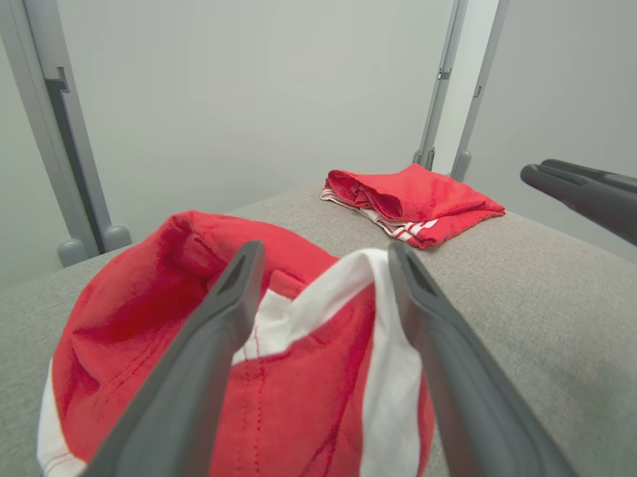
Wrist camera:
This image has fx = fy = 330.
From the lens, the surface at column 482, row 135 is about 38.1 in away.
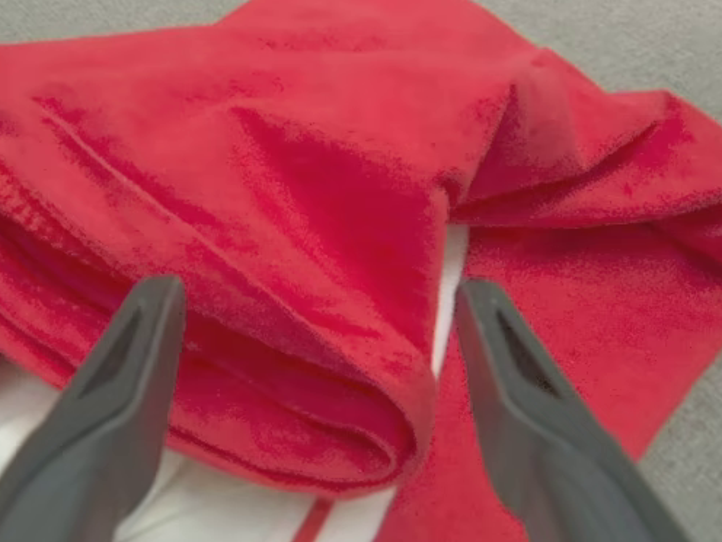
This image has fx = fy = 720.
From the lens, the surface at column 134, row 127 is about 5.1 in away.
